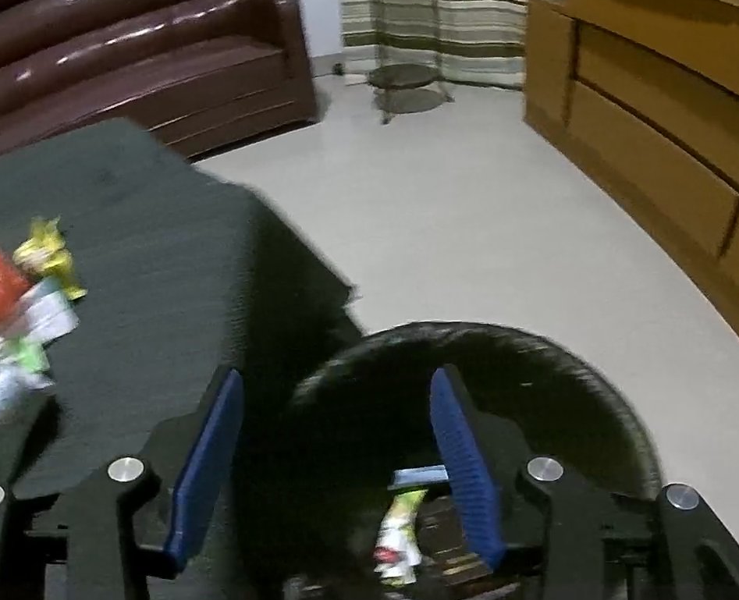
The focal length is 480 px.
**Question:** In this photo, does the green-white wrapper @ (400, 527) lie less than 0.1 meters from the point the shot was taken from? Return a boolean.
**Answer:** False

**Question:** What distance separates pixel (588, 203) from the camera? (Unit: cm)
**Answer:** The camera sees pixel (588, 203) at a depth of 119.3 centimeters.

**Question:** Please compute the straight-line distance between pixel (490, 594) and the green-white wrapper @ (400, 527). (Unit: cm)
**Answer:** distance from pixel (490, 594) to the green-white wrapper @ (400, 527) is roughly 7.7 centimeters

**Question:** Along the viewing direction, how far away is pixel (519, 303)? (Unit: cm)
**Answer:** In camera coordinates, pixel (519, 303) has a depth of 97.4 centimeters.

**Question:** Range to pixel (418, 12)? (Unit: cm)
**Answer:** Pixel (418, 12) has a depth from the camera of 161.7 centimeters.

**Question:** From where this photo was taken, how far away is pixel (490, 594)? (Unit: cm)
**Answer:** Pixel (490, 594) sits 25.8 centimeters from the camera.

